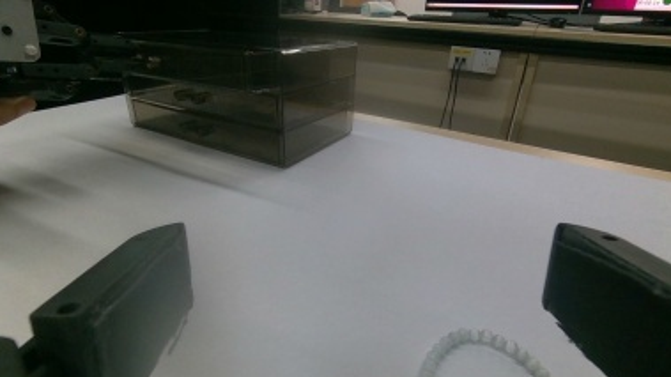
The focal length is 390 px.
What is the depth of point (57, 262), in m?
0.230
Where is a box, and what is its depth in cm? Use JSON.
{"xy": [243, 92], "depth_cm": 35.0}
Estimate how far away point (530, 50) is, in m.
1.281
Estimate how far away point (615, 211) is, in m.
0.304
